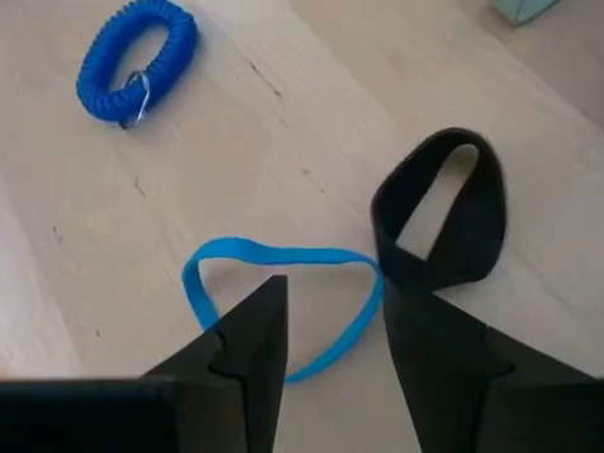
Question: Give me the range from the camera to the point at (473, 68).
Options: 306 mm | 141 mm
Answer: 141 mm

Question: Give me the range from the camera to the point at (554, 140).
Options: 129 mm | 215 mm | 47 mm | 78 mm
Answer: 129 mm

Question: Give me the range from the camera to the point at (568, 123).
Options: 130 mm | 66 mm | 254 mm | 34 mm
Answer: 130 mm

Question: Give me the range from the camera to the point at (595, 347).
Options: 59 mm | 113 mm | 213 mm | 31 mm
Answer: 113 mm

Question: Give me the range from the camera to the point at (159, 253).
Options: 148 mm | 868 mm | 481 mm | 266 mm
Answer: 148 mm

